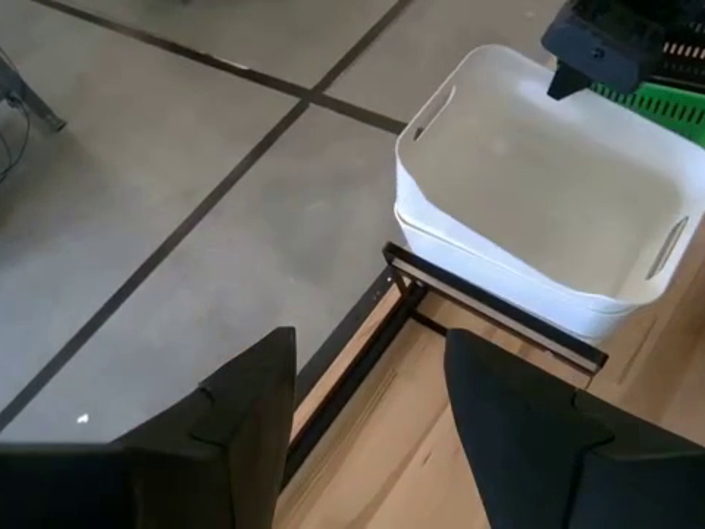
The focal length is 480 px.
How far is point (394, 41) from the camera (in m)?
2.41
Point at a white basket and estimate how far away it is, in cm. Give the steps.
Location: (583, 200)
Endpoints: (492, 292), (592, 95)
Size in pixels = √((592 − 492)² + (292 − 95)²) = 221 px
Real size ≈ 17.4 cm
Distance from the camera = focal length × real size / size in pixels = 480 × 17.4 / 221 = 37.8 cm
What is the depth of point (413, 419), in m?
0.53
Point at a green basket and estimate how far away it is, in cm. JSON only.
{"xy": [691, 112], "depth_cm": 44.9}
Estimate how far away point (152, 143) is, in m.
2.47
